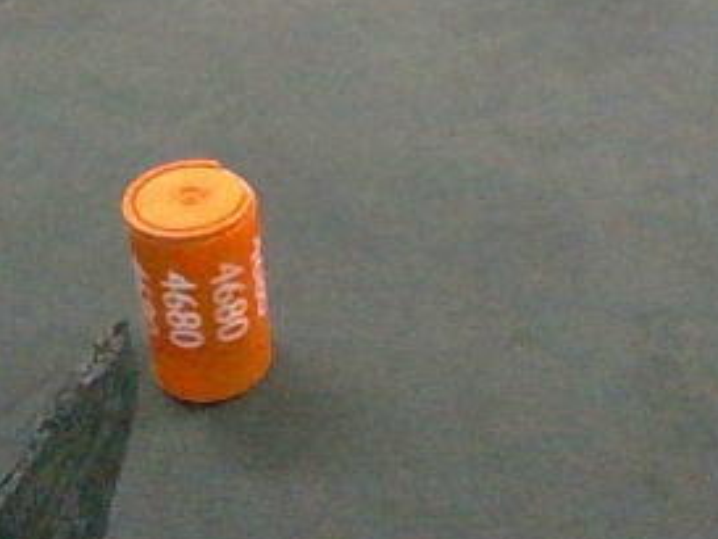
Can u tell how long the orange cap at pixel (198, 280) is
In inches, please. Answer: about 3.6 inches
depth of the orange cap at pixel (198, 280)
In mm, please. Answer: about 361 millimeters
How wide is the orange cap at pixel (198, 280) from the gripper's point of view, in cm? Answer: about 4.3 centimeters
